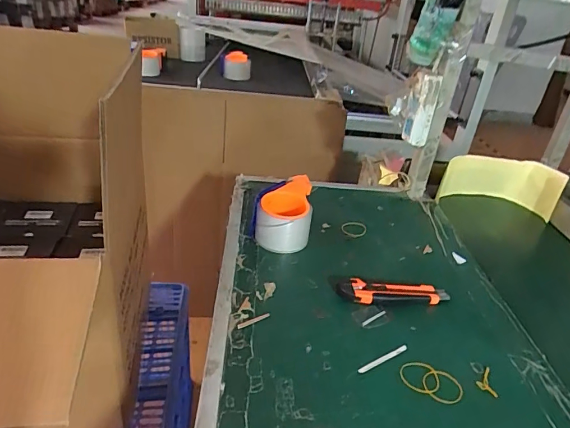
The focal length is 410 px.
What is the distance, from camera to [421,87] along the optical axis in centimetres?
80.2

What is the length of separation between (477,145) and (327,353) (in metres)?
1.231

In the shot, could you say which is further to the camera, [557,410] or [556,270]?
[556,270]

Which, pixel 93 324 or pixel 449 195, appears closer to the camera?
pixel 93 324

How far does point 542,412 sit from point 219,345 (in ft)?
1.204

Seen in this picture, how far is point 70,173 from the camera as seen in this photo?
86.7 cm

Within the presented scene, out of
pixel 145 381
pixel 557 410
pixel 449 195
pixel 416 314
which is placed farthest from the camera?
pixel 449 195

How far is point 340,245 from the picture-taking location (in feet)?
2.267

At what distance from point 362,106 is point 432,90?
2.820 feet

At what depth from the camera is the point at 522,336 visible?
55.1 cm

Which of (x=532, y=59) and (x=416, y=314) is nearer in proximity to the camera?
(x=416, y=314)

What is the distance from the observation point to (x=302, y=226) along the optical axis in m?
0.650

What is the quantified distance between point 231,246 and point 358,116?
1.143m

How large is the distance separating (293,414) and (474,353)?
249mm

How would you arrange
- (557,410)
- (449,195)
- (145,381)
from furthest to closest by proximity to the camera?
(449,195) → (145,381) → (557,410)

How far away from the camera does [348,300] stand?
1.865 ft

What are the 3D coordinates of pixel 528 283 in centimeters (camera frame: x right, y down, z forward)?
(53.1, 15.1, 89.4)

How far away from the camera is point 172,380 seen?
2.821ft

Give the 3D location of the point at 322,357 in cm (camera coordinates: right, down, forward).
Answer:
(4.5, 16.9, 48.5)

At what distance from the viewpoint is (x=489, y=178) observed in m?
0.916

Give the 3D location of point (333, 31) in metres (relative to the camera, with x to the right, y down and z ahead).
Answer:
(0.321, -1.206, 2.716)

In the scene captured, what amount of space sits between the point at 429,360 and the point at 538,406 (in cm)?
12.0

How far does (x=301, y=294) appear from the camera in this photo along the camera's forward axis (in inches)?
22.59
